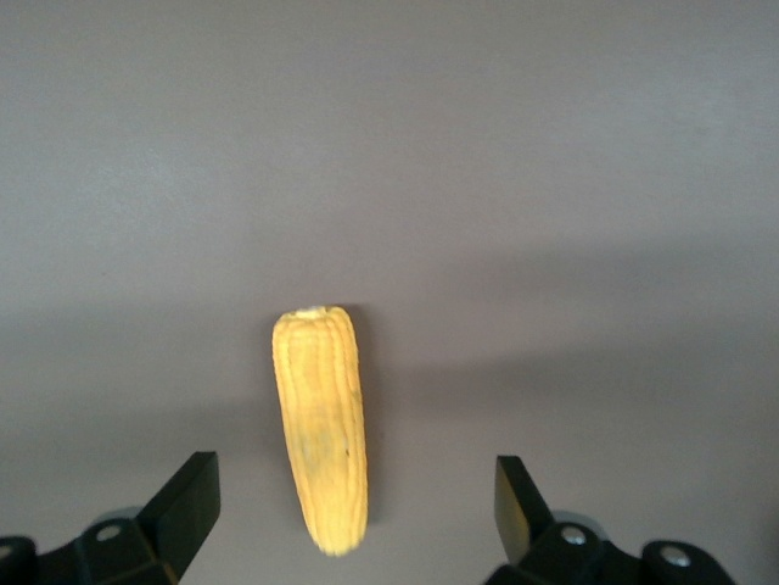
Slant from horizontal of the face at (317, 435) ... 6 deg
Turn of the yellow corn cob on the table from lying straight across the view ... 85 deg
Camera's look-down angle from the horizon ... 80 deg
